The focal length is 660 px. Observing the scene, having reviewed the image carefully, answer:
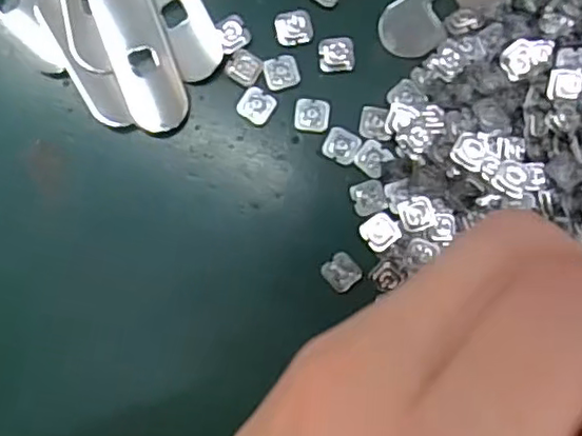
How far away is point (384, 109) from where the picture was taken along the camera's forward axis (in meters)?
0.207

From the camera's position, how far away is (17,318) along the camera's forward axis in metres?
0.206

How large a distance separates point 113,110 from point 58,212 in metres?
0.037

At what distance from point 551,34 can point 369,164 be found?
6.8cm

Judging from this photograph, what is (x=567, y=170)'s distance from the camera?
200mm

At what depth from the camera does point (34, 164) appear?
8.19 inches

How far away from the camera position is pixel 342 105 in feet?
0.680

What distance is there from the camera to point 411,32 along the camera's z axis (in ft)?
0.683

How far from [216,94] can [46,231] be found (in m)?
0.069

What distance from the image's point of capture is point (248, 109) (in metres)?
0.207

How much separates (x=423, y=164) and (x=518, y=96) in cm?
3.5

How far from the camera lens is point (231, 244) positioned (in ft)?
0.688

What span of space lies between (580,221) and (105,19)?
0.156 meters

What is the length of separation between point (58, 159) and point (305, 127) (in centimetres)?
7.8

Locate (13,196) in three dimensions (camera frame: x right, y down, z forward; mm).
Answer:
(-88, -7, 208)

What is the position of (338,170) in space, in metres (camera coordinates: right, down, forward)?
(0.015, -0.015, 0.207)

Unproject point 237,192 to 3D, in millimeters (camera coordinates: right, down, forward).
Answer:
(-17, -8, 209)

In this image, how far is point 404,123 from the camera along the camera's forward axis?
8.05 inches
